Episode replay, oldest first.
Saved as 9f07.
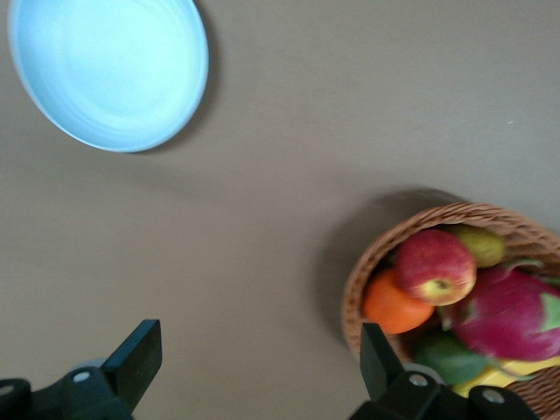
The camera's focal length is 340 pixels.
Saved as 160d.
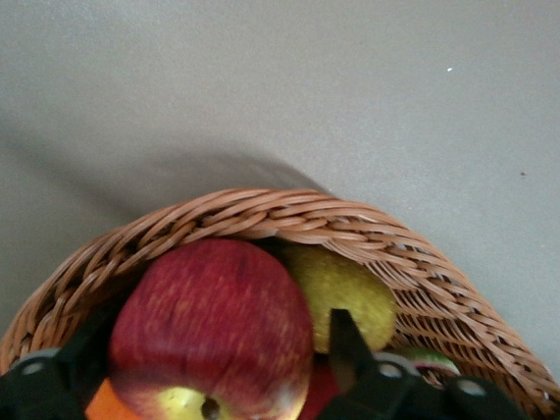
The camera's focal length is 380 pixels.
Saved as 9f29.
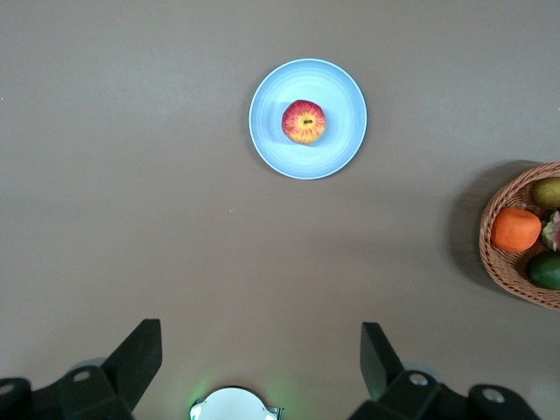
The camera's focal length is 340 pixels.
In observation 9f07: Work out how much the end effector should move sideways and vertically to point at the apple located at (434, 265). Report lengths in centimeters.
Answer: 15.0 to the right; 0.2 up
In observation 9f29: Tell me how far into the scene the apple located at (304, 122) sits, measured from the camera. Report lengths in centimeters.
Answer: 53.4
